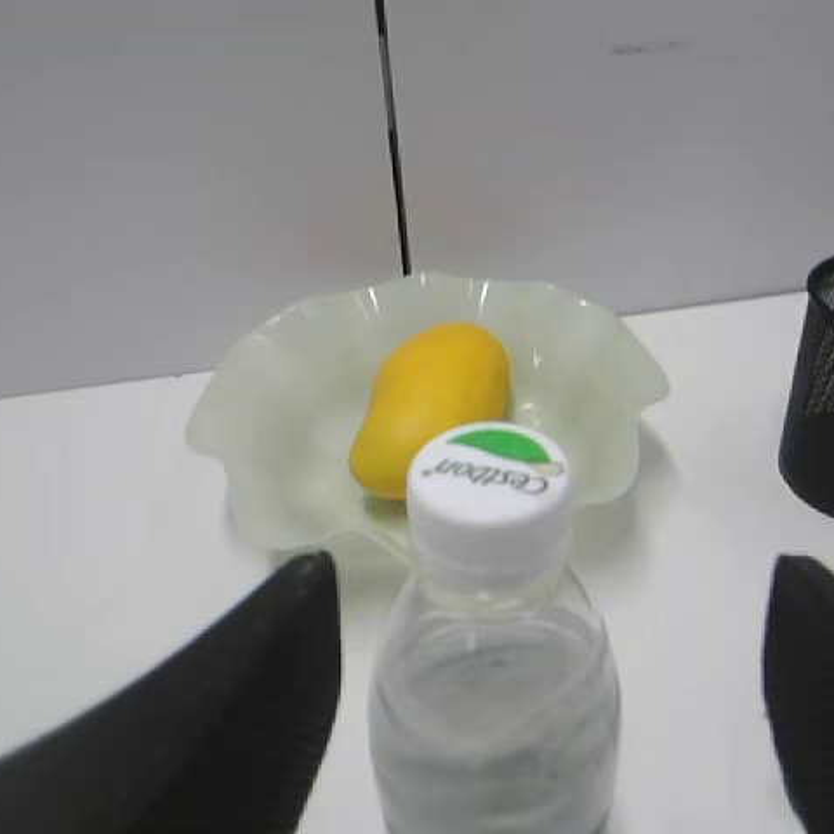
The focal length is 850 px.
Which direction should the yellow mango be pushed, away from the camera or toward the camera, so it ends up the same distance from the lens as the bottle @ (492, 711)?
toward the camera

Scanning upward from the bottom edge of the image, which of the yellow mango or the bottle @ (492, 711) do you hit last?
the yellow mango

Sorting objects by depth in ascending order, with depth measured from the camera, which comes first, the yellow mango or the bottle @ (492, 711)?
the bottle

In OpenGL-style texture coordinates with v = 0 at the bottom of the image, which has the greater v, the yellow mango or the bottle @ (492, 711)?
the yellow mango

If the left side of the image is trimmed away right up to the gripper, is the yellow mango removed?
yes

